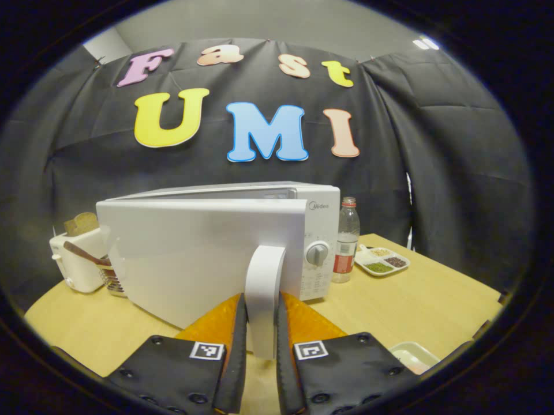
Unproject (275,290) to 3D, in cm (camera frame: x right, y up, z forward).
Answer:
(0.0, -6.2, 10.9)

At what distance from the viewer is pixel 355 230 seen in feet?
1.315

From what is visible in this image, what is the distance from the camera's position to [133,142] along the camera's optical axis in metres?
0.558

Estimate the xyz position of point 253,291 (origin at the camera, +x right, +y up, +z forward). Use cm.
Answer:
(-1.4, -6.3, 10.9)

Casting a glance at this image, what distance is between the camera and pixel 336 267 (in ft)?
1.373

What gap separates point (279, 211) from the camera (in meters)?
0.126

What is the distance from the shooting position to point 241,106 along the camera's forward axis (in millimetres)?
719

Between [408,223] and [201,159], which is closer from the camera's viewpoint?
[201,159]

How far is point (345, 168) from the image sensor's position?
880 mm

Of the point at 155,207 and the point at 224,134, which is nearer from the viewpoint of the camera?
the point at 155,207

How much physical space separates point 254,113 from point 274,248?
2.663 feet

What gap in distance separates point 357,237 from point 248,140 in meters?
0.620

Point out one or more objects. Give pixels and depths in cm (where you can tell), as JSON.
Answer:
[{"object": "microwave oven", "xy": [213, 242], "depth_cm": 13.6}, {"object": "tabletop", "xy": [409, 300]}]

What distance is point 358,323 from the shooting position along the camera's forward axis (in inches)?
10.57

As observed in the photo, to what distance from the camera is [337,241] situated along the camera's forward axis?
1.328ft

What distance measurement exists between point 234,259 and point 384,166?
1.062 meters

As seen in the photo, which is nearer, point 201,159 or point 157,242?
point 157,242

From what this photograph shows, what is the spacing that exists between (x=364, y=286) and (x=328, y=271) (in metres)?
0.170
